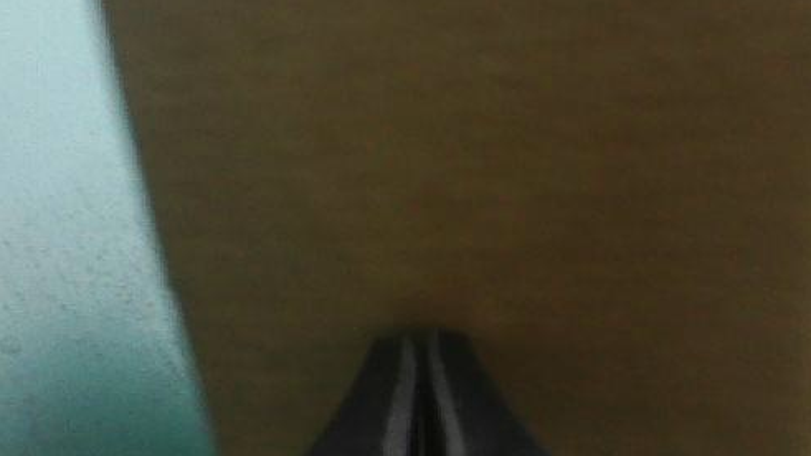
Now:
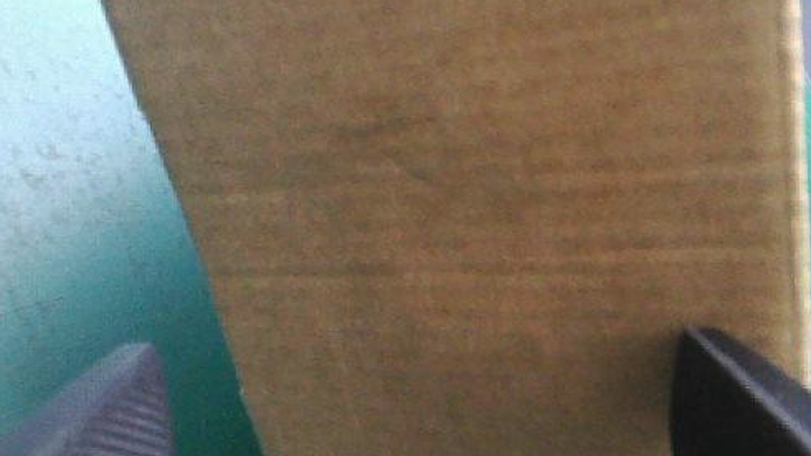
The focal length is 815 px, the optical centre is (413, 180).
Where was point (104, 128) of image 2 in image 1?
out of view
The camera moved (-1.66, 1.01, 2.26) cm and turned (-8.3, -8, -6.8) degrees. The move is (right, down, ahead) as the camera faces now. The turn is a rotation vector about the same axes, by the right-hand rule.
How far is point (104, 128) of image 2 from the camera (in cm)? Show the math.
In image 1: out of view, so can't triangulate
Estimated depth ≈ 39.4 cm
